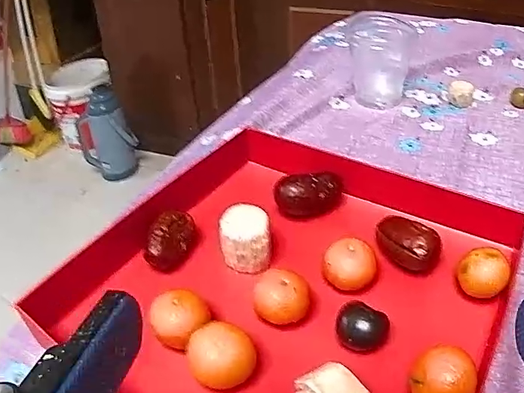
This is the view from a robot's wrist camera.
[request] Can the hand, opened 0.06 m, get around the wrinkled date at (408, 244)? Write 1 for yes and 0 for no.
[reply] 1
